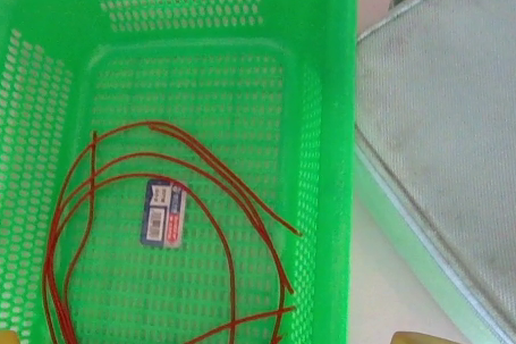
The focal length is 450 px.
What is the longest measurement of the little blue-and-white barcode label? No need to be exact. 5 centimetres.
Measure the width of the little blue-and-white barcode label from the image. No need to be exact. Somewhere near 3 centimetres.
Could you tell me how far apart the green basket seen at (209, 28) and the little blue-and-white barcode label seen at (163, 211) really are? No need to be exact. Estimated: 16 centimetres.
